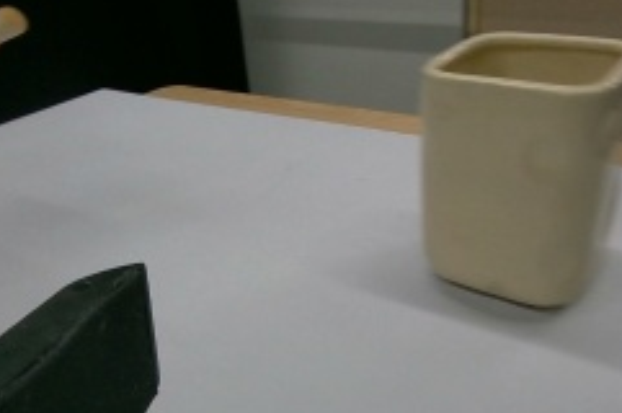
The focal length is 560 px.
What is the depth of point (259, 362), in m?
0.25
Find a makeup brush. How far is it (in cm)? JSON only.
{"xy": [6, 27], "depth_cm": 26.3}
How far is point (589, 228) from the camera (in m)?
0.24
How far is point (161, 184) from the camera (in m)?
0.42
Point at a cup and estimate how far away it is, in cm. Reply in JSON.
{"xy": [527, 91], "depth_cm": 21.0}
